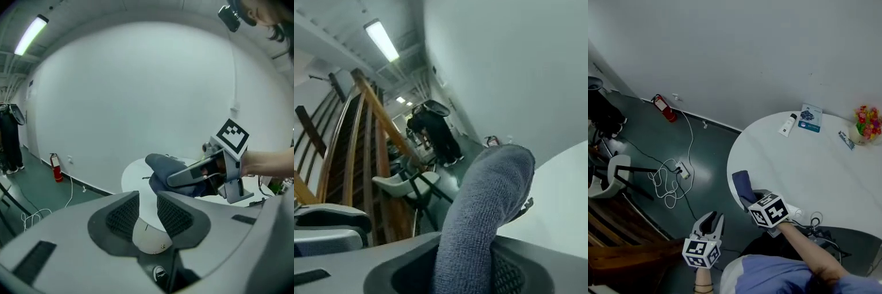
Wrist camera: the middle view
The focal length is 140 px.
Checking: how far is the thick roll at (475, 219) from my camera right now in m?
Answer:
about 0.07 m
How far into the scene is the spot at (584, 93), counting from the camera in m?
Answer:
about 0.36 m
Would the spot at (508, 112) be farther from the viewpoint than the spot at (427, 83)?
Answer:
nope
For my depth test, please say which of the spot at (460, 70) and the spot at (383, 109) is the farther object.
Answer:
the spot at (383, 109)
